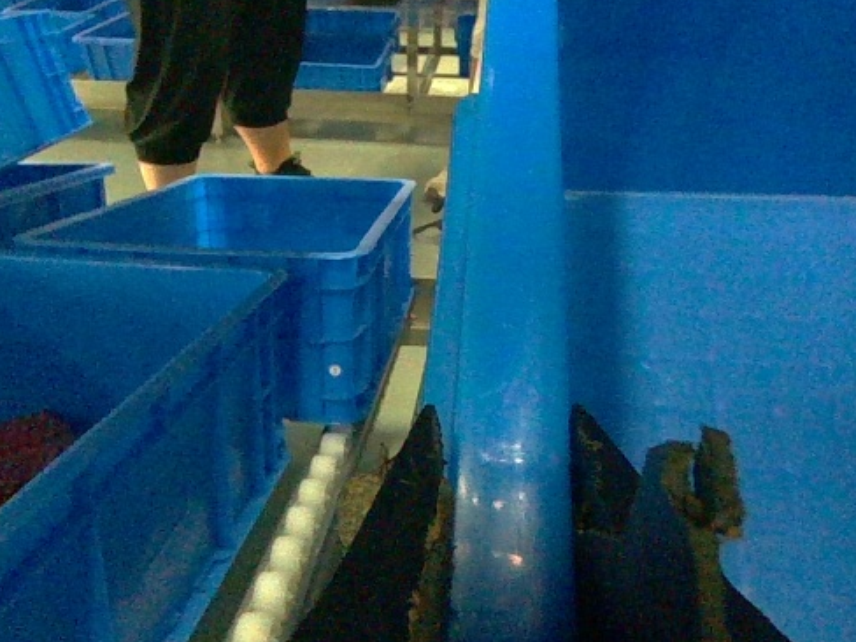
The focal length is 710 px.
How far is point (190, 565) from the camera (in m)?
0.428
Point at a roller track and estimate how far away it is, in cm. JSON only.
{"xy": [293, 535], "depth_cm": 52.3}
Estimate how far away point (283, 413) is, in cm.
64.0
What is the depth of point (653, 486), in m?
0.071
